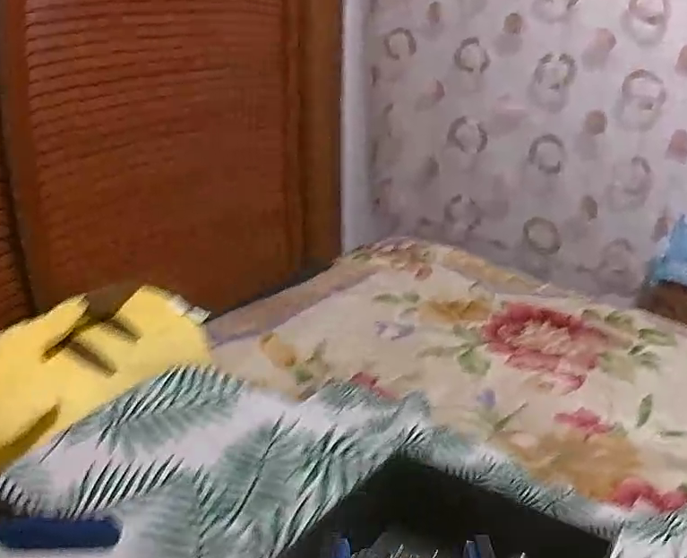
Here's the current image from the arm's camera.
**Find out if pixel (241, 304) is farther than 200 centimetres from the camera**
no

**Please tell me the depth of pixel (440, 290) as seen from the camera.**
131.5 centimetres from the camera.

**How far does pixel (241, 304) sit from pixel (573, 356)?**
75.1 centimetres or so.

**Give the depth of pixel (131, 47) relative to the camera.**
Maybe 92.5 centimetres.

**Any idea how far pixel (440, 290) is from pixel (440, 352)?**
Best guess: 27.9 centimetres.

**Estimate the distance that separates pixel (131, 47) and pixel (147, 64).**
Approximately 5.2 centimetres.

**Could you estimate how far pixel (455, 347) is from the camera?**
Roughly 109.0 centimetres.

